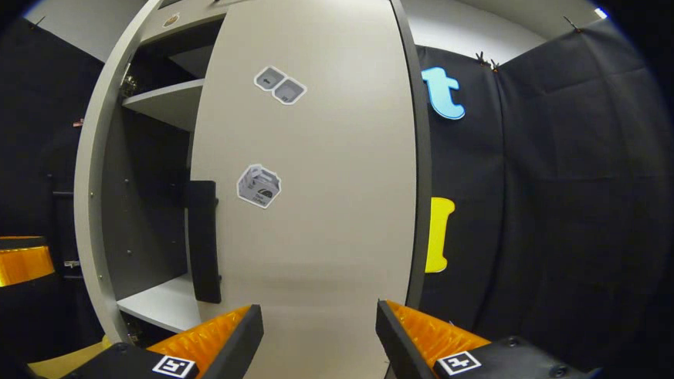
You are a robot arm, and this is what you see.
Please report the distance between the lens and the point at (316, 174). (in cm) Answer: 23.8 centimetres.
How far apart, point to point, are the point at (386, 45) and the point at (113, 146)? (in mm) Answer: 476 millimetres.
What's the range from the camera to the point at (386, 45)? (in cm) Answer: 24.7 centimetres.
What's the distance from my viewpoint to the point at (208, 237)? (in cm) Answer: 20.5 centimetres.
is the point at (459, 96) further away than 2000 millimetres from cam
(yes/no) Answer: No.
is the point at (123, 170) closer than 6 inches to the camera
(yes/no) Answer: No.
